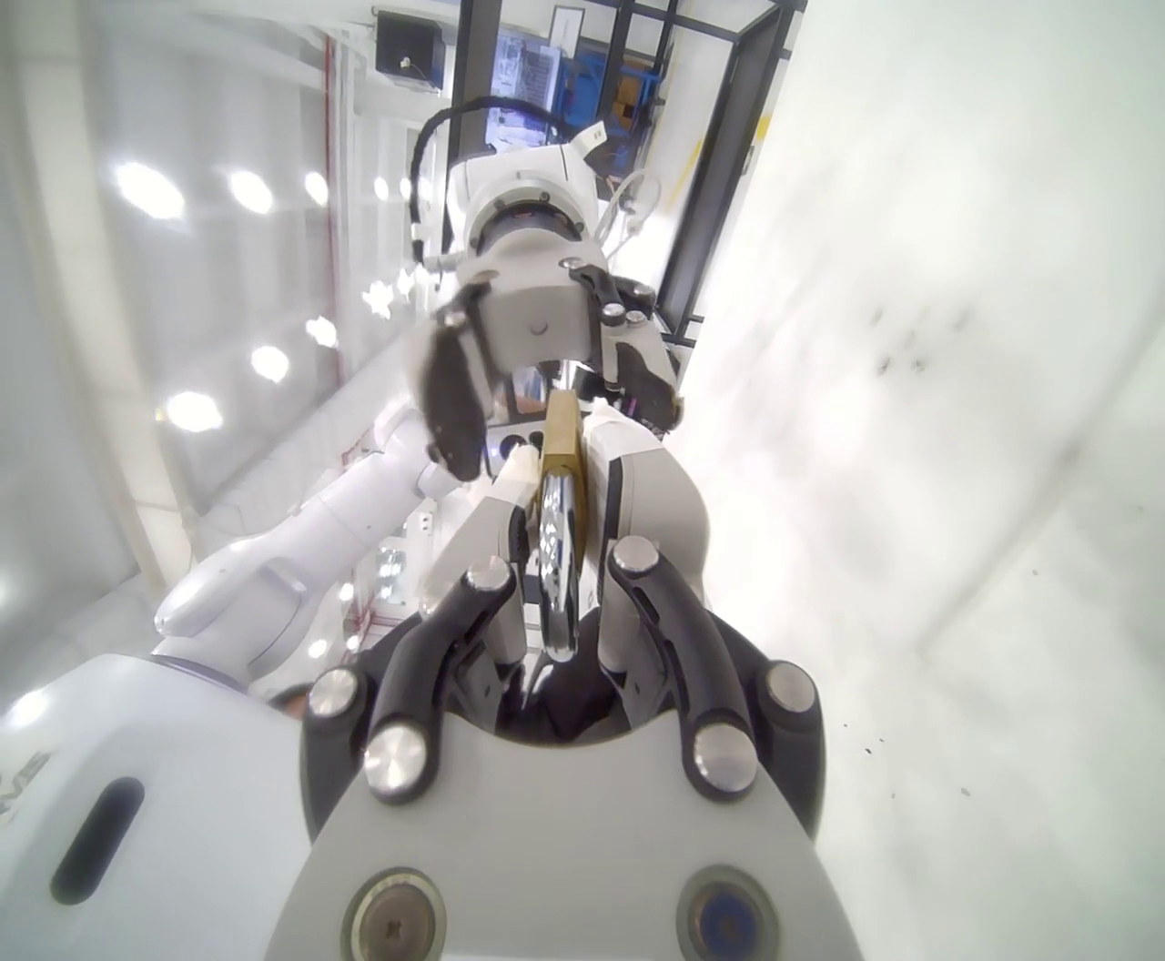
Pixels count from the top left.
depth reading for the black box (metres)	3.578
